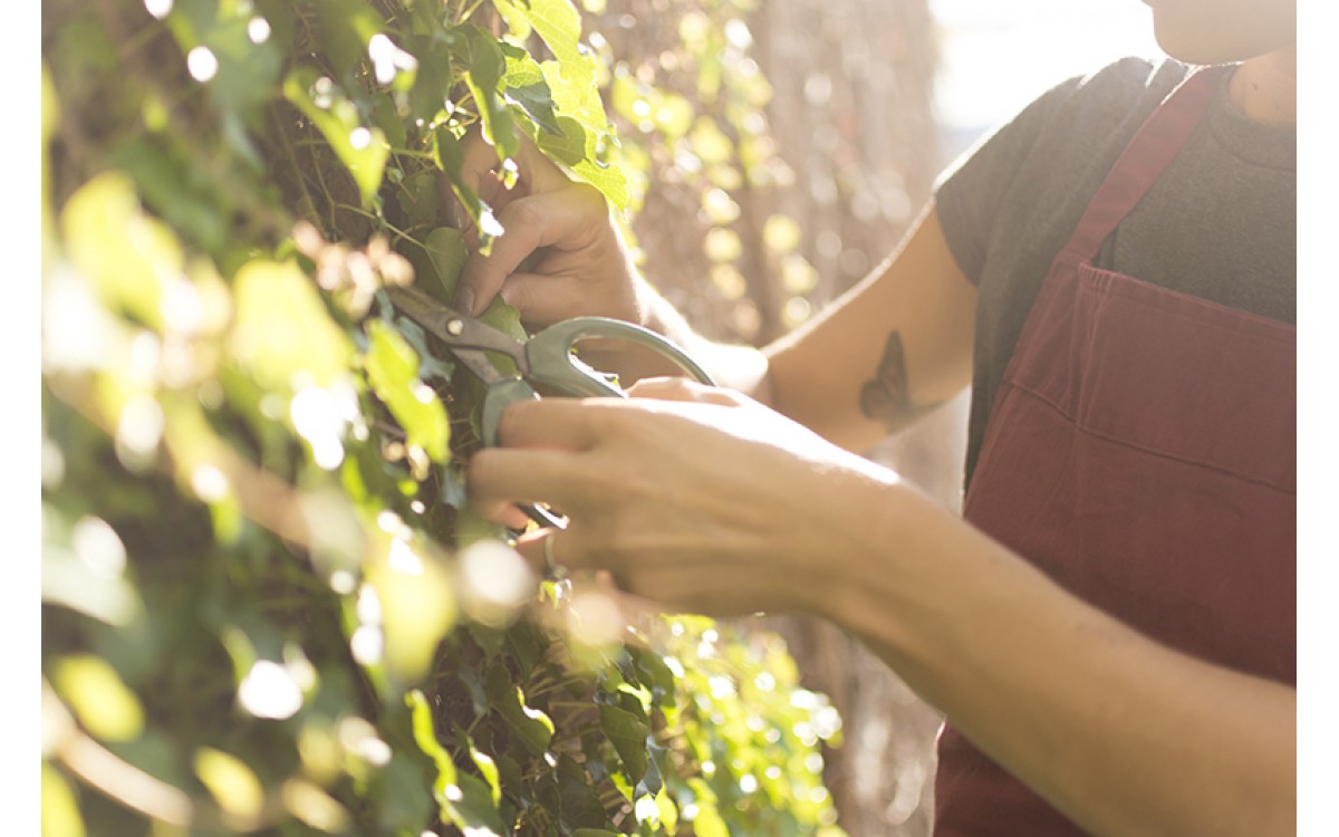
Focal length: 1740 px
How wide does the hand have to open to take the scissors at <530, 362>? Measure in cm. Maybe 7.8 centimeters.
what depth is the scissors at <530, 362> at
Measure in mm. The camera is 770 millimeters from the scissors at <530, 362>.
